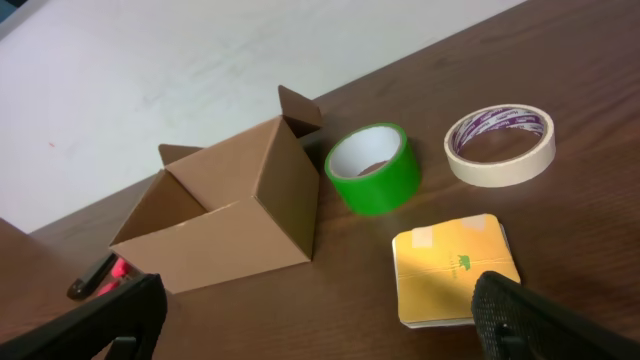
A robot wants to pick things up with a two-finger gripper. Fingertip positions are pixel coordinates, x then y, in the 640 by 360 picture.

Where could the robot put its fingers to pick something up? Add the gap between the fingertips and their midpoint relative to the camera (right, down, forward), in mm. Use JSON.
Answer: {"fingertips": [[336, 201], [421, 172]], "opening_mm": 90, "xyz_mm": [60, 9, 325]}

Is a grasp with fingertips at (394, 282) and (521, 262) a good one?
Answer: Yes

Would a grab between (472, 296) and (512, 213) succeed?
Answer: No

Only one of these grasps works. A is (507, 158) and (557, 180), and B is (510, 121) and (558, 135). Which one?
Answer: A

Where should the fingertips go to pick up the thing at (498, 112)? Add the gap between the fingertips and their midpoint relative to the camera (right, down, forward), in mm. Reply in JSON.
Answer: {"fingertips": [[438, 160], [468, 154]], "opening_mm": 29, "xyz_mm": [135, -21, 322]}

